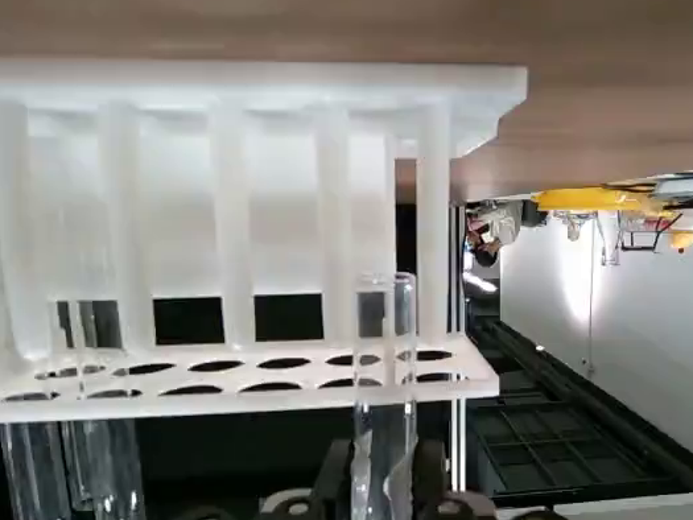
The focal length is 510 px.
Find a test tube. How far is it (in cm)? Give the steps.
Position in the image: (386, 300)
Edge pixels: (355, 441), (415, 442)
Span in the image = sqrt((415 - 355)^2 + (442 - 441)^2) = 60 px
Real span: about 1.7 cm
Depth = focal length * real span / span in the image = 510 * 1.7 / 60 = 14.4 cm
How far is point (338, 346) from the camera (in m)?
0.161
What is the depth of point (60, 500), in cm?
17.0
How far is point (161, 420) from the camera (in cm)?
137.5
